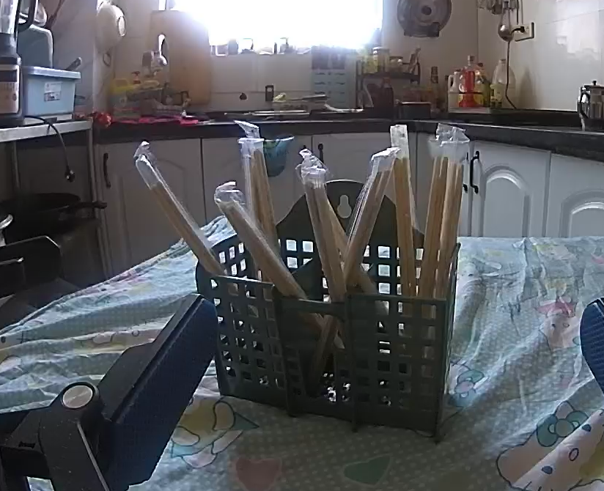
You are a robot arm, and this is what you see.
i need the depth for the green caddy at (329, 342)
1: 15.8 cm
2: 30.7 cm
2
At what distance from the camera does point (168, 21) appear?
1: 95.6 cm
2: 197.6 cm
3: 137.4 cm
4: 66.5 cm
2
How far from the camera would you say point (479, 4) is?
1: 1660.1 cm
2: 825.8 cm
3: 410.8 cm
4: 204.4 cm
4
